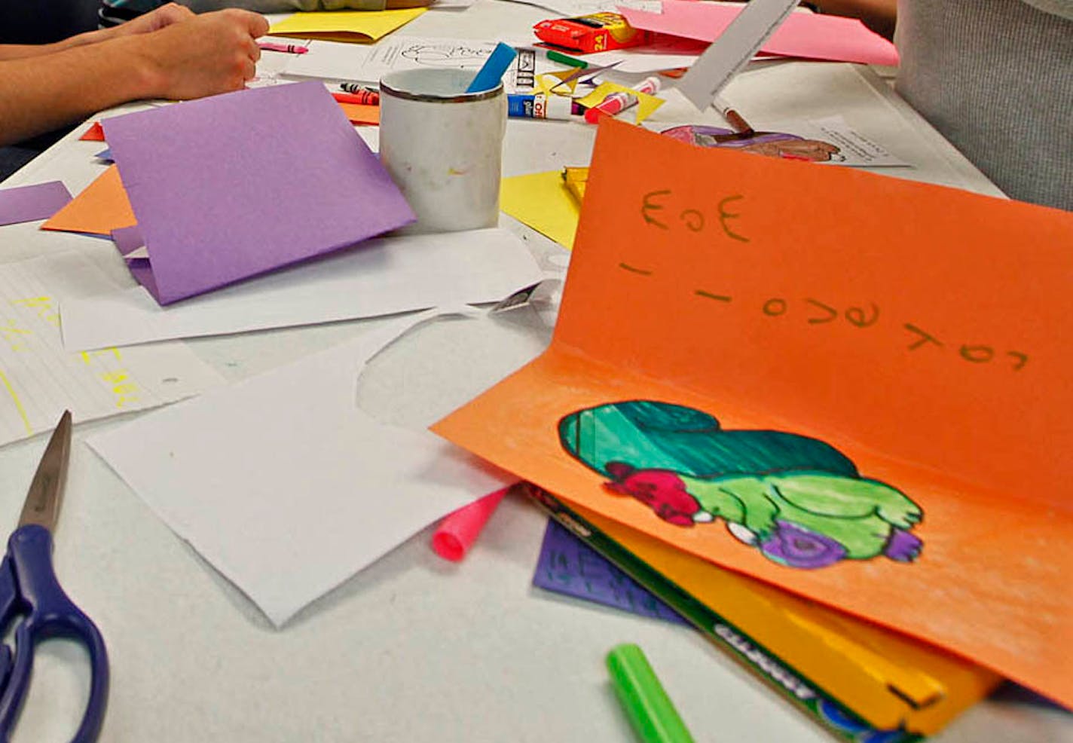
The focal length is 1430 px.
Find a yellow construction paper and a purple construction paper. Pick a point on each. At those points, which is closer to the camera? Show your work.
Yellow construction paper: pixel (344, 25), depth ≈ 135.0 cm
Purple construction paper: pixel (249, 184), depth ≈ 89.3 cm
Compare the depths: 89.3 < 135.0
Answer: purple construction paper
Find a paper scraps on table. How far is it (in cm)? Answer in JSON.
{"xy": [314, 288], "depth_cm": 87.5}
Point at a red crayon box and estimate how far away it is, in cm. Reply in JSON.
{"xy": [590, 32], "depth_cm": 130.8}
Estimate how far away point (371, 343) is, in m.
0.83
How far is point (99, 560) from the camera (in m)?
0.70
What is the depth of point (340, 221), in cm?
89.7
